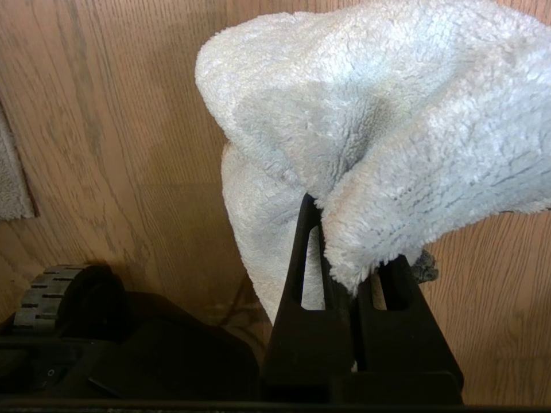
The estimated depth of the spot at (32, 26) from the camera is 42.9 centimetres.
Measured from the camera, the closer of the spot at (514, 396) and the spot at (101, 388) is the spot at (101, 388).
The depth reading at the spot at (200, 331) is 52.2 centimetres.
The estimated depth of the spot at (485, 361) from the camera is 55.6 centimetres.
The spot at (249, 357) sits 55.3 centimetres from the camera.
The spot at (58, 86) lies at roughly 45.3 centimetres from the camera.
